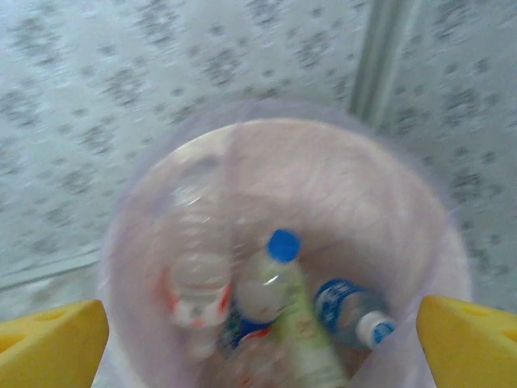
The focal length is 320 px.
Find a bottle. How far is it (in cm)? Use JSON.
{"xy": [350, 311], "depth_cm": 32.0}
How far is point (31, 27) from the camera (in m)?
0.29
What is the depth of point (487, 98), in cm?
28.9
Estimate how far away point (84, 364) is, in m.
0.08
